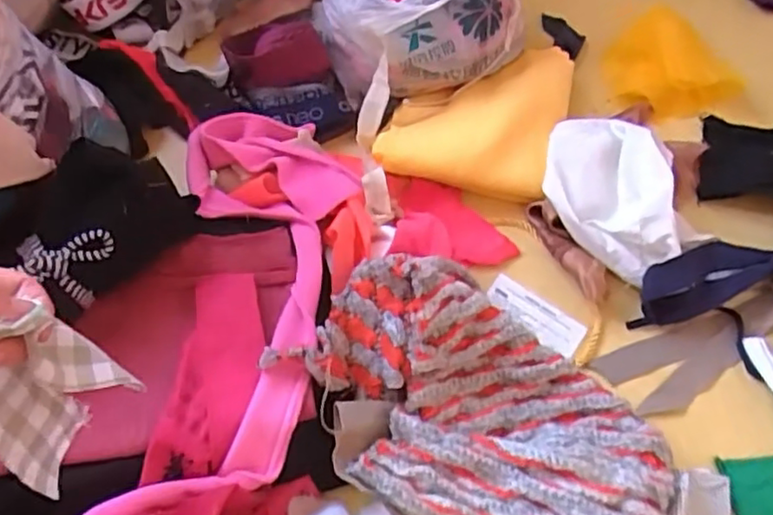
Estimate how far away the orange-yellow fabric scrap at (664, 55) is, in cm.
71.7
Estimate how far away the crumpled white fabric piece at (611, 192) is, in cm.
62.5
